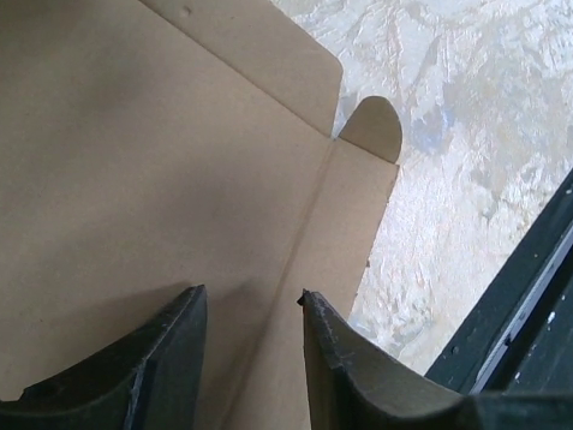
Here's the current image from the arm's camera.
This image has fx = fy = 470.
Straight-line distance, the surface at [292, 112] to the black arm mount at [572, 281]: 195 mm.
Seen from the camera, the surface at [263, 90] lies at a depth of 179 mm.
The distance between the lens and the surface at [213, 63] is 169 mm.
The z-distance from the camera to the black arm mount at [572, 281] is 264 mm.
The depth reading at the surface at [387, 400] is 69 mm.
